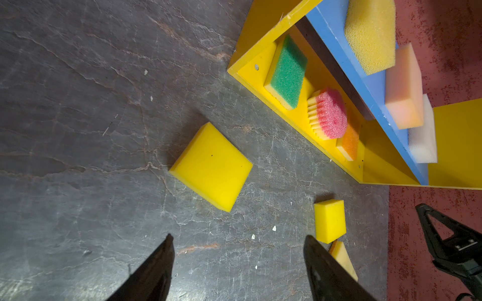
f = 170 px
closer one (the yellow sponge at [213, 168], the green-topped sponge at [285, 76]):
yellow sponge
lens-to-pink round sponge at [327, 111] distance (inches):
13.4
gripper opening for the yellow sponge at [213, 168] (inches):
3.4
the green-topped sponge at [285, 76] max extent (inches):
4.6
